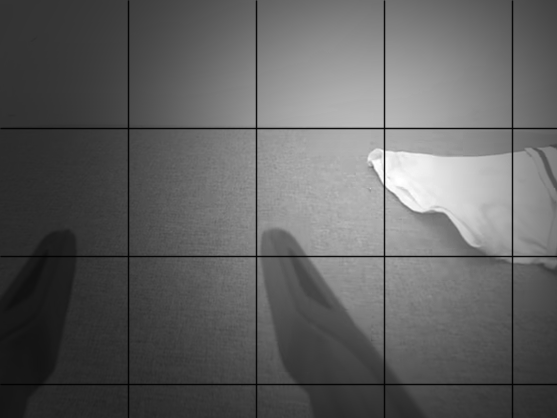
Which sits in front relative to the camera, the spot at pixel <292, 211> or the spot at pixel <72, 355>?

the spot at pixel <72, 355>

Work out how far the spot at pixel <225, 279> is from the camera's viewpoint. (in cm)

25.7 cm

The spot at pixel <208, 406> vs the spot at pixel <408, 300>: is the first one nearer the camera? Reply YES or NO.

YES

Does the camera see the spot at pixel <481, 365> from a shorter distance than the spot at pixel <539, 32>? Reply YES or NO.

YES

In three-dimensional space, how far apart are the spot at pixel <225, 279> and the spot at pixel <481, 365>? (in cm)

12.5 cm

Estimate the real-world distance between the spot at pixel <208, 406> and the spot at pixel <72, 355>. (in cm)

7.0 cm

